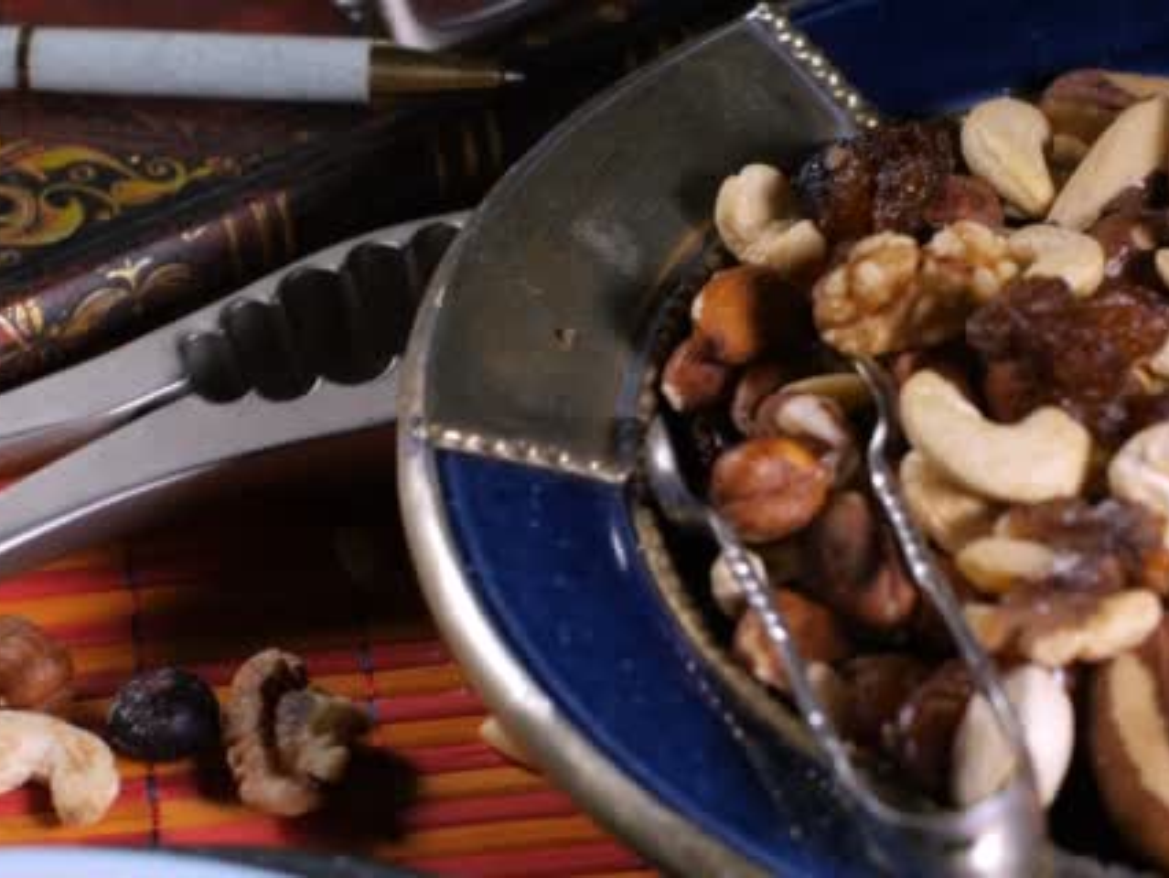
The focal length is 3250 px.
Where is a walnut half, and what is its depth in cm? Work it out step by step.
Position in the image: (286, 736)
Edge pixels: (273, 651), (300, 813)
Size in the image = √((300 − 273)² + (813 − 651)²) = 164 px
Physical size ≈ 2.6 cm
Depth = focal length × physical size ÷ size in the image = 3250 × 2.6 ÷ 164 = 51.5 cm
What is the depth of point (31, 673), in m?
0.522
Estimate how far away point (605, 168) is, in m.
0.520
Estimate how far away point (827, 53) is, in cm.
55.3
